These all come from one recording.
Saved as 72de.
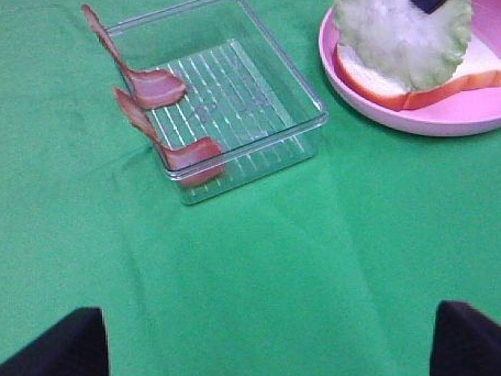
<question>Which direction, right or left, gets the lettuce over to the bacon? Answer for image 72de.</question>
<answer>Left.</answer>
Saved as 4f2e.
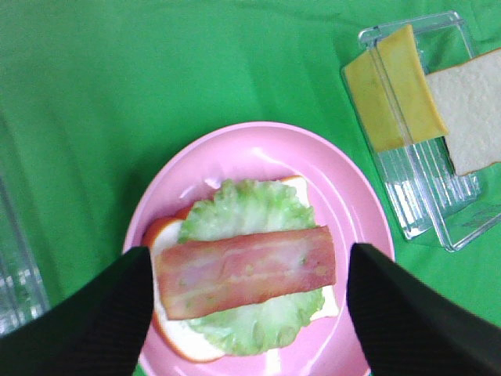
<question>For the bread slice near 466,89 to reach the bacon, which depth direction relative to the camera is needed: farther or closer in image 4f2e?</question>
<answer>Closer.</answer>
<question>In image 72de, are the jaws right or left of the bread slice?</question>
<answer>Left.</answer>
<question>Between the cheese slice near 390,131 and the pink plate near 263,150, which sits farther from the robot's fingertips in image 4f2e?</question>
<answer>The cheese slice.</answer>
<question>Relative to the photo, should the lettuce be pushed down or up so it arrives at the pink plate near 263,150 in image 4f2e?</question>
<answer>Up.</answer>
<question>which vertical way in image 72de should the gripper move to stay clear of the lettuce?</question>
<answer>Down.</answer>
